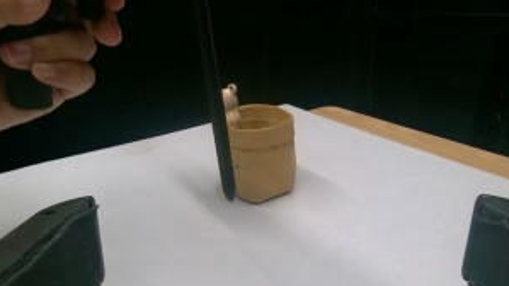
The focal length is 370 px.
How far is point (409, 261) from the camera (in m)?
0.276
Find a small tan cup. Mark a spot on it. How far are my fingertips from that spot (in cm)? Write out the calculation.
Where the fingertips would meet: pixel (277, 205), depth ≈ 11.2 cm
Small tan cup: pixel (263, 131), depth ≈ 32.8 cm
Ahead = object depth − fingertip depth = 32.8 − 11.2 = 21.6 cm
Right of the fingertips ≈ 0.5 cm
Down from the fingertips ≈ -5.2 cm
Distance = √(ahead² + right² + down²) = √(21.6² + 0.5² + (-5.2)²) = 22.2 cm
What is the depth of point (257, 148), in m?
0.336
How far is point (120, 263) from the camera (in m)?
0.295
